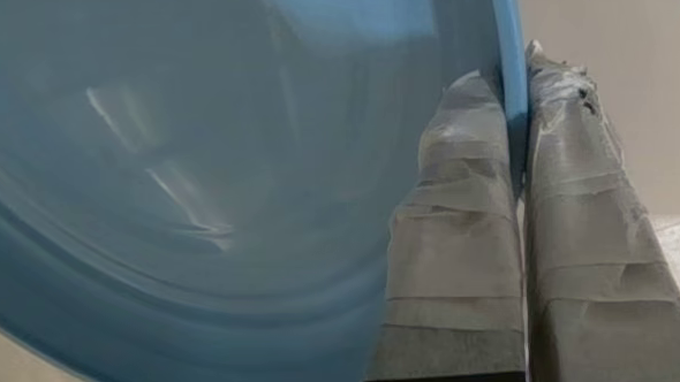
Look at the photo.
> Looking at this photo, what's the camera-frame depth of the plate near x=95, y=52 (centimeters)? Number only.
20.0
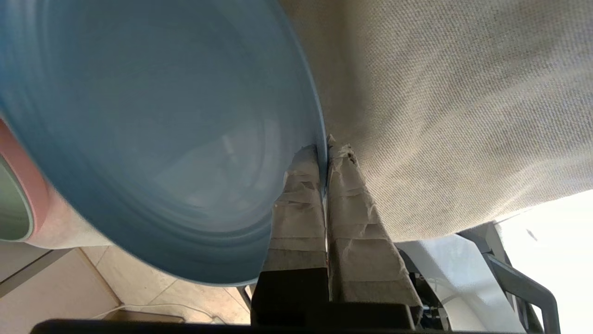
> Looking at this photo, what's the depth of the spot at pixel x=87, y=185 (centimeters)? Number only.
19.4
